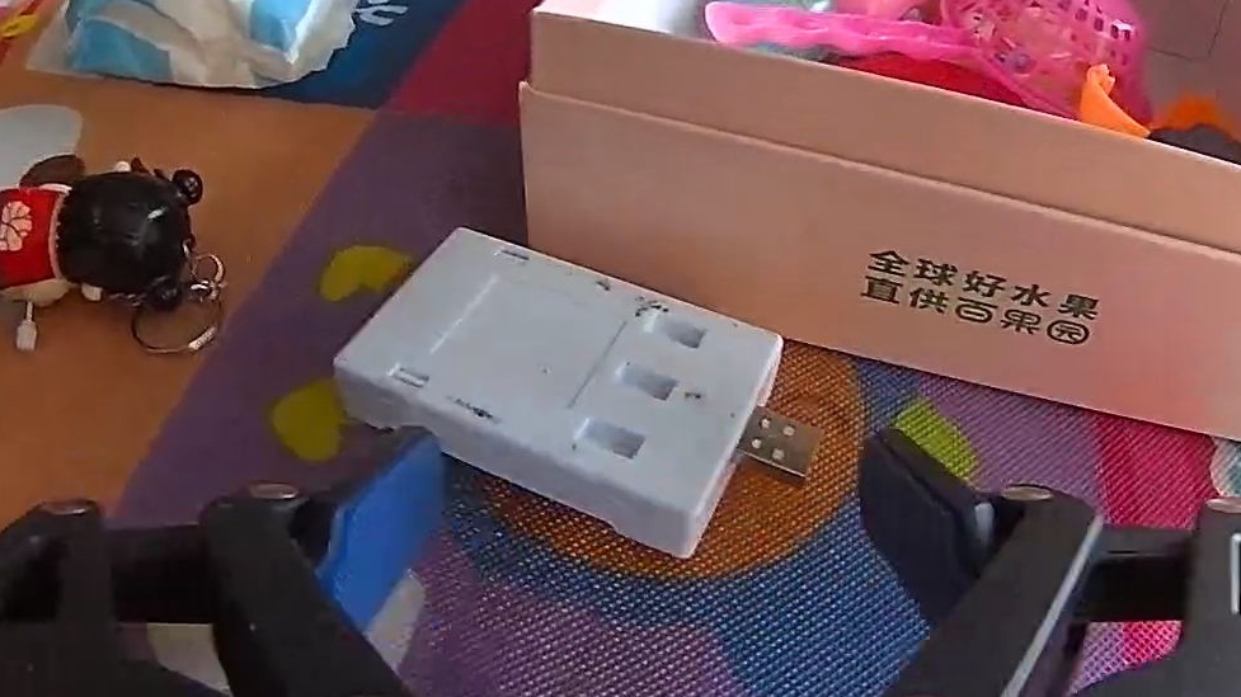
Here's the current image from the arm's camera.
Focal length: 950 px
The way the grey-white USB hub must go, vertically in the frame, to land at the open pink box at [954, 225] is up.
In the image, the grey-white USB hub is, relative to the open pink box at [954, 225], on the left.
